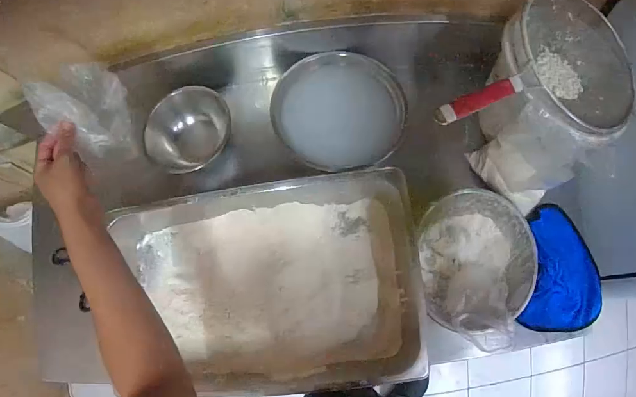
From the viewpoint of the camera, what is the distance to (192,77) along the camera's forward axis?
79.5cm

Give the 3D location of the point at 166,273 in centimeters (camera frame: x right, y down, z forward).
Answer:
(-27.9, 13.4, 67.9)

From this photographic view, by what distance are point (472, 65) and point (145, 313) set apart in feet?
2.71

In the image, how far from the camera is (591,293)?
635 millimetres

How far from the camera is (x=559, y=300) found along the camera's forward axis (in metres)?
0.62

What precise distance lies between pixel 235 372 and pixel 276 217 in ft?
0.94

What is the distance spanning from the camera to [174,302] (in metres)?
0.67

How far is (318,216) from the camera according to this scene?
698 millimetres

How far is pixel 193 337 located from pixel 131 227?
248 millimetres

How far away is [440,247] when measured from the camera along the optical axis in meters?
0.68

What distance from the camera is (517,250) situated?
0.63 m

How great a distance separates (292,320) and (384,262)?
7.32 inches

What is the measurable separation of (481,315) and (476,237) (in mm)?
152

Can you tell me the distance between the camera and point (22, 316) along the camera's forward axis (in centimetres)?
120.2

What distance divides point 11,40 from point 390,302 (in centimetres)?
79.9

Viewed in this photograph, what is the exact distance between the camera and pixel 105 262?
0.40m

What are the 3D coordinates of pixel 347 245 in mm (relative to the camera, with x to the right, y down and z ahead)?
(51, 82, 684)

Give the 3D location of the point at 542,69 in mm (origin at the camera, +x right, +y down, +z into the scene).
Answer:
(371, -226, 551)
